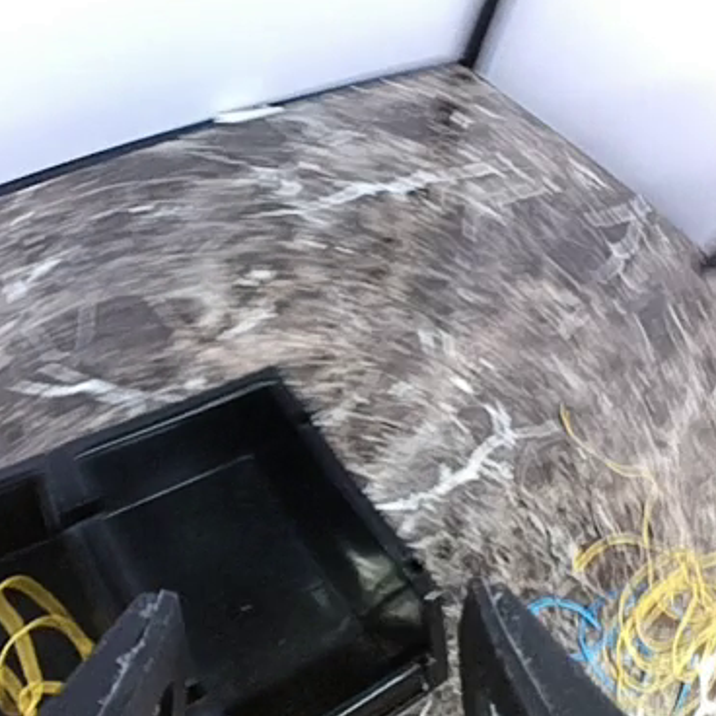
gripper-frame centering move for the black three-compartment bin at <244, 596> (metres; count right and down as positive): [-0.037, 0.200]
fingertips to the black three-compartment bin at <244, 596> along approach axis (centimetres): 16.0
